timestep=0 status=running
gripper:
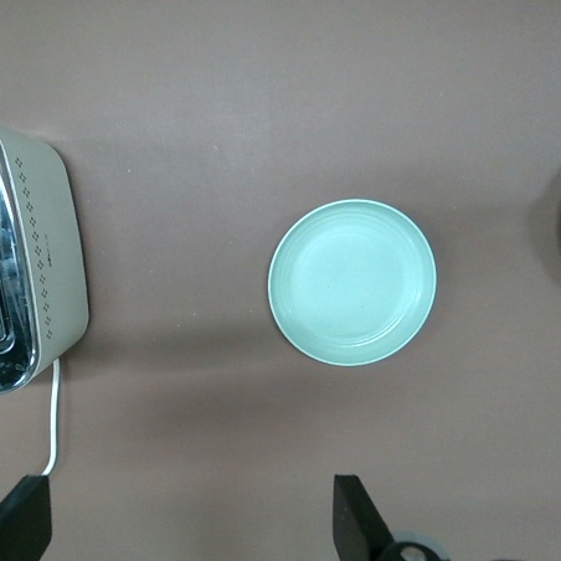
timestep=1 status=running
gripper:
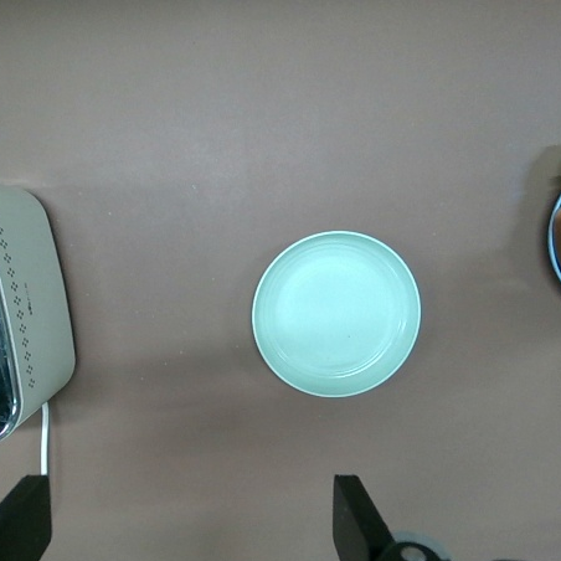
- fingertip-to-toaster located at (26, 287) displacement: 18 cm left, 5 cm up, 31 cm forward
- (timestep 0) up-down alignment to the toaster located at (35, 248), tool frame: 9 cm up
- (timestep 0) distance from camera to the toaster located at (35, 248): 43 cm
